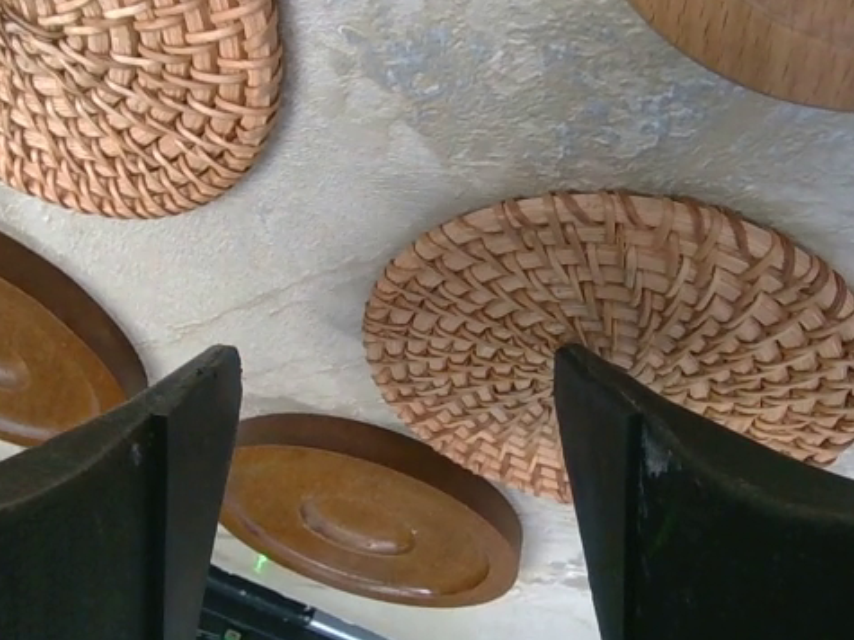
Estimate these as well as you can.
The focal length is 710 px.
Estimate from the photo: is the smooth brown coaster @ 347,502 within 5 centimeters of the gripper's fingertips in a straight line?
[A] No
[B] Yes
Answer: A
Are my jaws positioned on the right of the woven coaster @ 696,299?
[A] Yes
[B] No
Answer: B
To drag the woven coaster @ 696,299 across to the smooth brown coaster @ 347,502, does it go up or down in the image?
[A] down
[B] up
Answer: A
If the robot picked up the woven coaster @ 696,299 and carried it to the smooth brown coaster @ 347,502, would that object end up farther from the camera or closer to it than where it started?
[A] farther
[B] closer
Answer: A
